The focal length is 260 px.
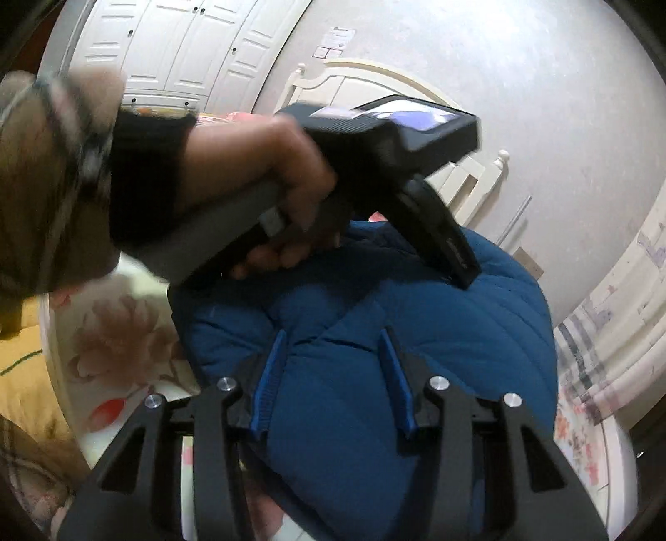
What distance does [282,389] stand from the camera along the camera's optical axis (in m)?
0.094

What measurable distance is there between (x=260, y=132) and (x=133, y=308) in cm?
14.2

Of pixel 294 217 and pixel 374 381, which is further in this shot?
pixel 294 217

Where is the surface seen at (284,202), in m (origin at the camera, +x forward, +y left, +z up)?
(0.111, 0.022, 0.032)

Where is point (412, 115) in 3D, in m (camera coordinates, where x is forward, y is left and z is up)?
(0.134, -0.051, 0.099)

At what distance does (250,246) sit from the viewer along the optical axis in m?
0.121

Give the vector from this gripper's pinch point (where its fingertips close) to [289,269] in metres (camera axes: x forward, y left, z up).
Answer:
(0.009, 0.024, 0.039)

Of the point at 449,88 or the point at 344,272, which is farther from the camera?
the point at 449,88

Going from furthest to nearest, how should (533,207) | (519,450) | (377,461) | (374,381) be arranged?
(533,207)
(374,381)
(377,461)
(519,450)

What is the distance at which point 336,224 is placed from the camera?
138 mm

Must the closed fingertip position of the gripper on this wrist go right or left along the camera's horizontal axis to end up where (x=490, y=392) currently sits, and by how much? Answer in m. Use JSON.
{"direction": "right", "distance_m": 0.078}

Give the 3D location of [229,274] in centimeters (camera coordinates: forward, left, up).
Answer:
(12.7, 5.3, 0.0)

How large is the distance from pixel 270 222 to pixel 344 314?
5.7 centimetres

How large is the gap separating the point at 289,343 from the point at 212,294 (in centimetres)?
4.9

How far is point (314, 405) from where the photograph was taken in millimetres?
89

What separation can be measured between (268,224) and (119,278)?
0.435 feet

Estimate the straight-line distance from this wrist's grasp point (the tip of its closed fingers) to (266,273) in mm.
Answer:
52

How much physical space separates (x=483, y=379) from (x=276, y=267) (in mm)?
124

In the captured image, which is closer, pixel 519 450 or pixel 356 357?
pixel 519 450

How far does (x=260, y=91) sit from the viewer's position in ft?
5.747

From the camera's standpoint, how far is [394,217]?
0.408ft

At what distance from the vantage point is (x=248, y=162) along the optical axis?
0.086 m

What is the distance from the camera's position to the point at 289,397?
0.091 metres

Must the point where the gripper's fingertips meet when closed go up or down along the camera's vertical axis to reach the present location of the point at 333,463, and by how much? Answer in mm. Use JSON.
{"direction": "down", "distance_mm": 28}

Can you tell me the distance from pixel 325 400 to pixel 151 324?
127 mm

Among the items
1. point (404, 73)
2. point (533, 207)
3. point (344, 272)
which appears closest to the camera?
point (344, 272)

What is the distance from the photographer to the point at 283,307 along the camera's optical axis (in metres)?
0.122
